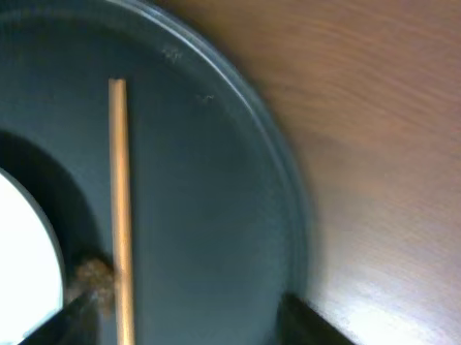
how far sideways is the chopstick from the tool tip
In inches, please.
left: 1.7 inches
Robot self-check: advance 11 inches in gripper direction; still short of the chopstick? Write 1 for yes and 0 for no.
0
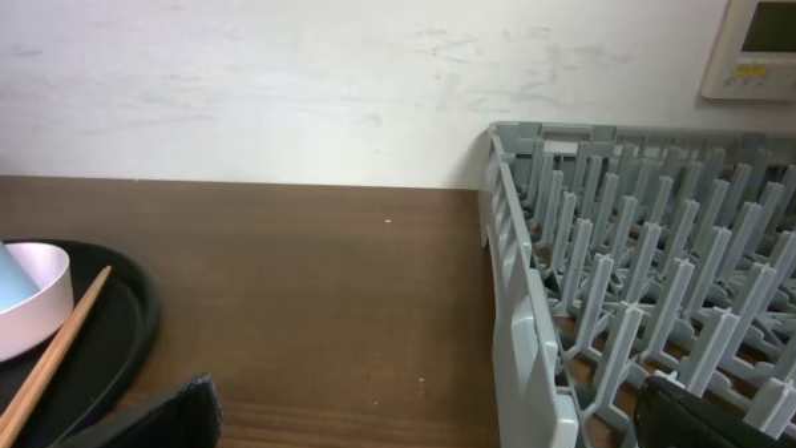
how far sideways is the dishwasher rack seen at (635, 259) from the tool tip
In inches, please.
right: 6.9 inches
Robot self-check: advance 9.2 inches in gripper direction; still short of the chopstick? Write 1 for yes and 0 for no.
0
